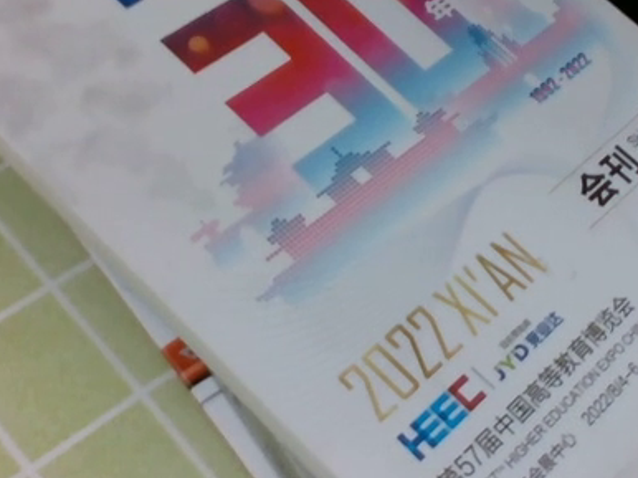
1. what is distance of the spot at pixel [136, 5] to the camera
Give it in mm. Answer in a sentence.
It's about 359 mm away.
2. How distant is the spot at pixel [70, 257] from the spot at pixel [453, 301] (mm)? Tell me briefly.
Around 135 mm.
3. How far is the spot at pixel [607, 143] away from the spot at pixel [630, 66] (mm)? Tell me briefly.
Around 40 mm.
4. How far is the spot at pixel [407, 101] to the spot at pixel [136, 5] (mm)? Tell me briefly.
Somewhere around 100 mm.
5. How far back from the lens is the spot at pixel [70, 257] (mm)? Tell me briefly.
About 353 mm from the camera.
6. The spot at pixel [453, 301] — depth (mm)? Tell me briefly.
Roughly 318 mm.
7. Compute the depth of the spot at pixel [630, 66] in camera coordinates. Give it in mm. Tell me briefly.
Around 382 mm.
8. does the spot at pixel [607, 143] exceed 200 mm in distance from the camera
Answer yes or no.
yes
